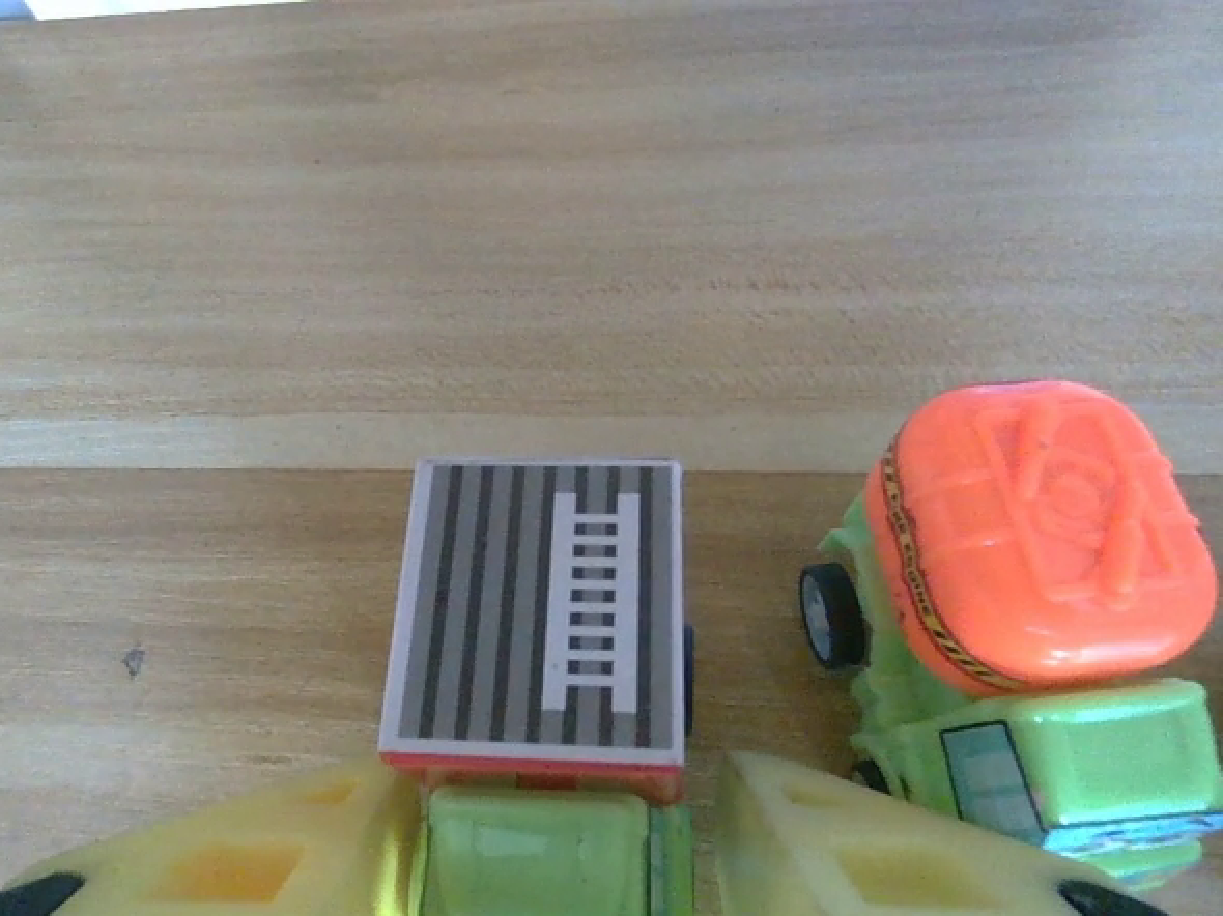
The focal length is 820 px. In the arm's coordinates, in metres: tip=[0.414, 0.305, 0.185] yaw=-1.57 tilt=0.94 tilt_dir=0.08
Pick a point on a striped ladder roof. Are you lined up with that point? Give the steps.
Striped ladder roof: at (535, 622)
Where the gripper would land if lowered vertically: (567, 788)
Gap right in the picture ≈ 0.000 m
Gap up in the picture ≈ 0.010 m
Picture right, in the arm's axes = (cos(yaw), sin(yaw)) = (cos(-1.57), sin(-1.57)) = (0.001, -1.000)
Picture up, in the arm's axes = (-sin(yaw), cos(yaw)) = (1.000, 0.001)
Move = gap right * picture right + gap up * picture up = 0.000 * (0.001, -1.000) + 0.010 * (1.000, 0.001) = (0.010, 0.000) m
New position = tip + move = (0.414, 0.305) + (0.010, 0.000) = (0.424, 0.305) m
Distance to move = sqrt(0.010^2 + 0.000^2) = 0.010 m
Lined up (within 0.02 m)? 0.010 < 0.02, so yes
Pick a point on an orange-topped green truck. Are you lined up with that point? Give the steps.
Orange-topped green truck: at (1027, 602)
Where the gripper would land if lowered vertically: (567, 788)
Gap right in the picture ≈ 0.043 m
Gap up in the picture ≈ 0.012 m
Picture right, in the arm's axes = (cos(yaw), sin(yaw)) = (cos(-1.57), sin(-1.57)) = (0.001, -1.000)
Picture up, in the arm's axes = (-sin(yaw), cos(yaw)) = (1.000, 0.001)
Move = gap right * picture right + gap up * picture up = 0.043 * (0.001, -1.000) + 0.012 * (1.000, 0.001) = (0.012, -0.043) m
New position = tip + move = (0.414, 0.305) + (0.012, -0.043) = (0.426, 0.262) m
Distance to move = sqrt(0.012^2 + (-0.043)^2) = 0.045 m
Lined up (within 0.02 m)? 0.045 >= 0.02, so no
